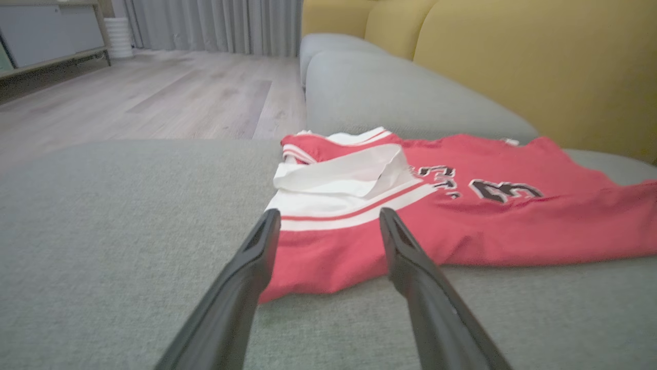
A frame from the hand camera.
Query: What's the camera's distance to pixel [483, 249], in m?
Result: 0.175 meters
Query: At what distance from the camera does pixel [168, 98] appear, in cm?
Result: 156.0 centimeters
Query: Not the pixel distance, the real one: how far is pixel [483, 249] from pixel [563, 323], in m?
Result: 0.063 meters
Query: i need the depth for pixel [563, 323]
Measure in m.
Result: 0.150 meters
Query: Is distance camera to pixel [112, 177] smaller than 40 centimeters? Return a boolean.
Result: True
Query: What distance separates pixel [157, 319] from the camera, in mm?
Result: 136 millimeters
